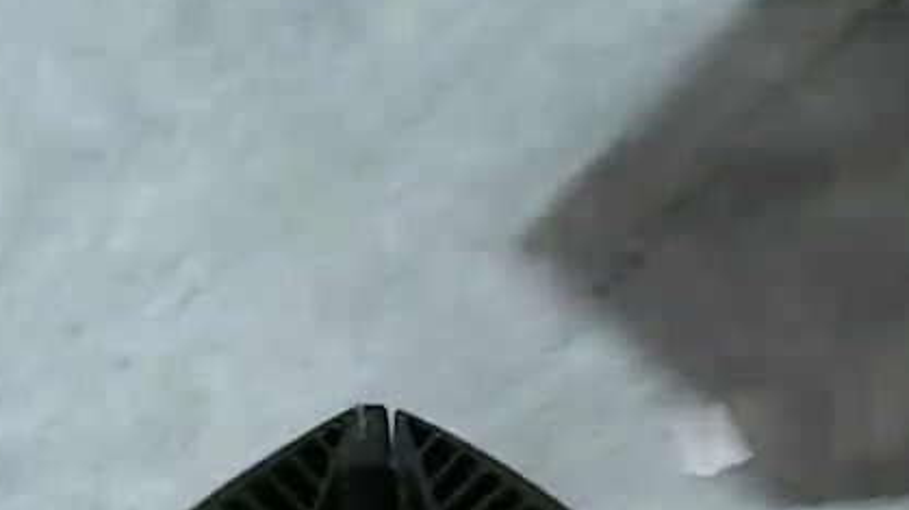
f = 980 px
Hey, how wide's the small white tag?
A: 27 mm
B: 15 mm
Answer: B
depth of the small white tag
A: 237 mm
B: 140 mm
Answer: A
